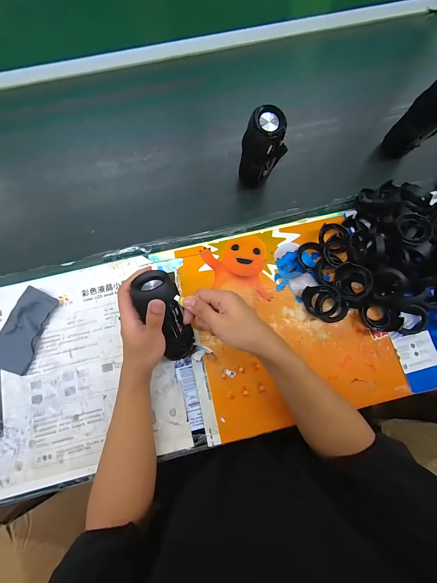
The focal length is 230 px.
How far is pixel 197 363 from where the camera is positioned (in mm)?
426

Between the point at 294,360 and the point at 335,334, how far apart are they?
0.16 m

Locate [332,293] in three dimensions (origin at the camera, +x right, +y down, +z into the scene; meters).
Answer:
(0.212, 0.004, 0.427)

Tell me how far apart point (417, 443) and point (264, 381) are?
1.373 feet

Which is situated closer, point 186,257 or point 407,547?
point 407,547

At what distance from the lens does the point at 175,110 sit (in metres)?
0.56

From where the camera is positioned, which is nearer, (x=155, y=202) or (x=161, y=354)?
(x=161, y=354)

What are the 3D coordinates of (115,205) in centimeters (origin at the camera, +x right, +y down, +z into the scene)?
(-22.7, -18.9, 50.5)

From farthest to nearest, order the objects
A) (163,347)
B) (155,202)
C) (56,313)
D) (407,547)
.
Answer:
(155,202) > (56,313) > (163,347) > (407,547)

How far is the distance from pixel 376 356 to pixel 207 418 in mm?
333

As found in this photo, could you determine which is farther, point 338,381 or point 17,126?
point 17,126

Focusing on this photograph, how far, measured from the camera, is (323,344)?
1.441 feet

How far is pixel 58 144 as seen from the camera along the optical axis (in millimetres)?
549

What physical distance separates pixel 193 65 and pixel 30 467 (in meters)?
0.95

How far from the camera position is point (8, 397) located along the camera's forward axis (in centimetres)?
41.6

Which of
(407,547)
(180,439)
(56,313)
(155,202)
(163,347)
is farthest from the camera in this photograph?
(155,202)

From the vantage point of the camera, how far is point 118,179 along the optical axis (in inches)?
20.47

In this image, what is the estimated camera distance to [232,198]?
1.688ft

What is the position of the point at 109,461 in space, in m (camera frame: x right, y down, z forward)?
(-0.164, 0.255, 0.345)

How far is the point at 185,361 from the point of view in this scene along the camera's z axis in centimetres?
43.2

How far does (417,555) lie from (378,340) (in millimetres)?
311

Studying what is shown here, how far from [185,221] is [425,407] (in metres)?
0.83

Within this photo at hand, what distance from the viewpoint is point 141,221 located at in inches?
19.97
